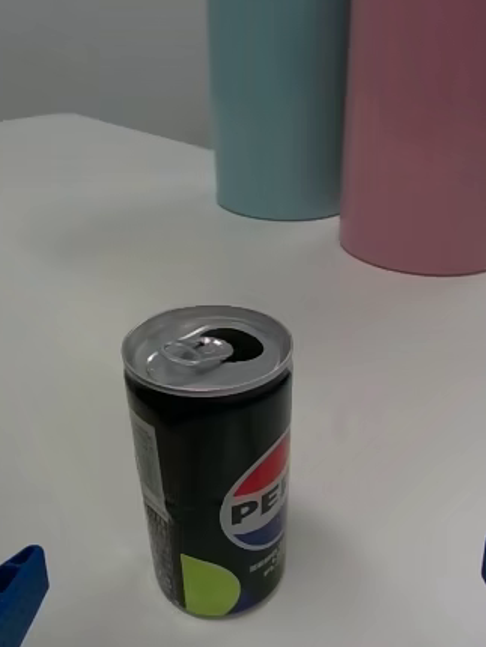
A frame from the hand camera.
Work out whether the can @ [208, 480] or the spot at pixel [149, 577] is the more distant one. spot at pixel [149, 577]
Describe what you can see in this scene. A small drink can stands on a white table in the foreground. Behind it are the lower parts of two smooth cylindrical containers, one light blue and one pink. Parts of blue gripper fingers show at the lower edges of the view.
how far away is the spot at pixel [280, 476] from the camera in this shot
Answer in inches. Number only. 7.4
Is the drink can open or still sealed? The can is open, with a dark hole showing in its top.
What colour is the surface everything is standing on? White
